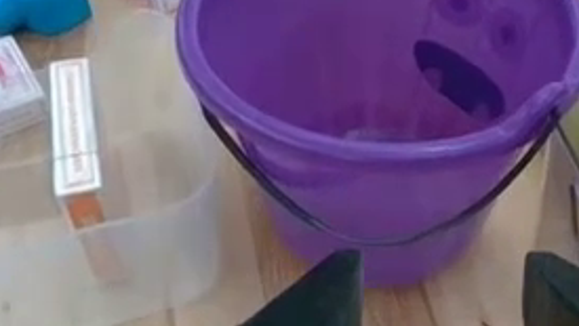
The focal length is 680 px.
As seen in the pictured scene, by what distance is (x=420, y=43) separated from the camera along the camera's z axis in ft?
1.191

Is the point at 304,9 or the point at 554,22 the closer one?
the point at 554,22

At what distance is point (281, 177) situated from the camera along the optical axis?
26.3 centimetres

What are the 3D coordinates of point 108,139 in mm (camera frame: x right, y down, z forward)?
(-105, -14, 422)

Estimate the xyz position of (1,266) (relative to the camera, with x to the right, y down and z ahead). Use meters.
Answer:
(-0.109, 0.040, 0.279)

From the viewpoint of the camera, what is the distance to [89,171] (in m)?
0.308

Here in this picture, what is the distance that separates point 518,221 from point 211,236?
16.8cm

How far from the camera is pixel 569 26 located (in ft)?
0.877

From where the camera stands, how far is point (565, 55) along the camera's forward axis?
0.867 feet

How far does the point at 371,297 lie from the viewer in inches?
13.36

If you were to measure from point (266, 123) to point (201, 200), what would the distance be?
2.63 inches

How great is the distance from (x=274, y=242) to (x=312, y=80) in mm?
88

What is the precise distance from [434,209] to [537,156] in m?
0.174

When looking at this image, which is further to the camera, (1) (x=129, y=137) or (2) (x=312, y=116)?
(1) (x=129, y=137)

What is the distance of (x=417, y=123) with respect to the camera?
385mm

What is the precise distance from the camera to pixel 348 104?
1.268ft

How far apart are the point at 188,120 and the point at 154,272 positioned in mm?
138

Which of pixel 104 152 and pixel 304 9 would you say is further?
pixel 104 152

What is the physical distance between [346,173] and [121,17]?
1.040ft

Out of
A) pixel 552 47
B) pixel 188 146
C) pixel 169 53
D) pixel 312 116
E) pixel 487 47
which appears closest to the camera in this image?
pixel 552 47

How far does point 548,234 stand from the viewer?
35.5 cm

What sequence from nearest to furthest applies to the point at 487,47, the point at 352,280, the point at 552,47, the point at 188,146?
the point at 352,280, the point at 552,47, the point at 487,47, the point at 188,146

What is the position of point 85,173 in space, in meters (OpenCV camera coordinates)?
(-0.086, 0.004, 0.308)
